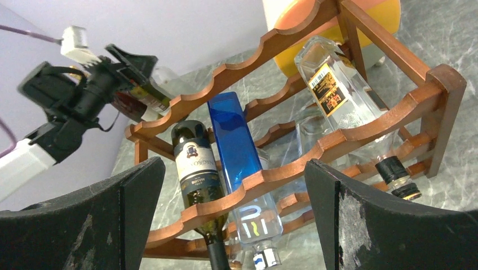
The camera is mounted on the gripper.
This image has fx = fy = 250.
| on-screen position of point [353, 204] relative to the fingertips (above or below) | below |
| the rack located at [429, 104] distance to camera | 22.8 centimeters |
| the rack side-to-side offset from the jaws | right by 18.1 centimeters |
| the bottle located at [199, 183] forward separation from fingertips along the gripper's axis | 12.2 centimeters |
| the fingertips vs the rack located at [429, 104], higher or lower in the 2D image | lower |
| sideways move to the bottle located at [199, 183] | left by 6.9 centimeters |
